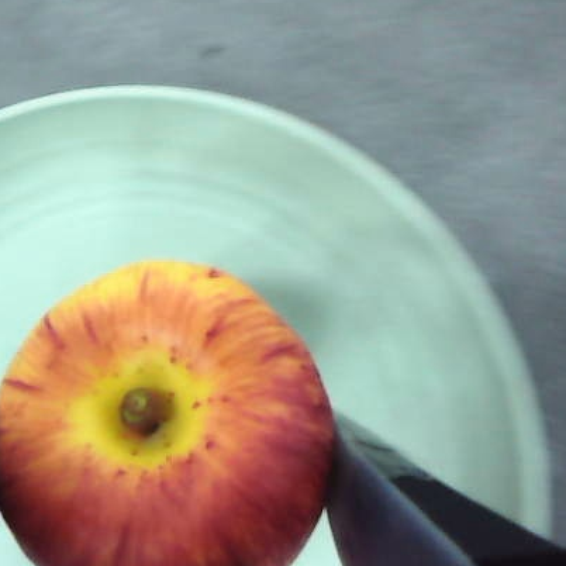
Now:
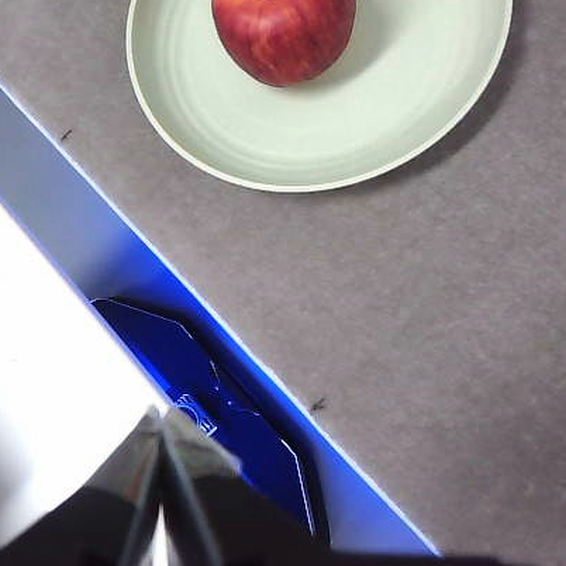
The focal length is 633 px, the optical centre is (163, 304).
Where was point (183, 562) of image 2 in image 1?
on the gripper
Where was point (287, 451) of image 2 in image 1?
out of view
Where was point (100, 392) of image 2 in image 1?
out of view
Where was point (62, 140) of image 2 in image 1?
out of view
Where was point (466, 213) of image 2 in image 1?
out of view
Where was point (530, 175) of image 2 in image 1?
out of view
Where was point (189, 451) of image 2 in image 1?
on the gripper
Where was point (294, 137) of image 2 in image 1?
out of view
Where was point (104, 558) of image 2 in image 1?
on the gripper
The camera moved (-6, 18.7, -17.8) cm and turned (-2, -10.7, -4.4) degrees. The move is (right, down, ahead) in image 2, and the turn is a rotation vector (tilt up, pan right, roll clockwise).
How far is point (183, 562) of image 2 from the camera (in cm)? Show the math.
In image 1: it moves with the camera, so can't triangulate
Estimated depth ~ 10.0 cm
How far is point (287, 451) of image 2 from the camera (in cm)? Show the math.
In image 1: out of view, so can't triangulate
Estimated depth ~ 97.0 cm
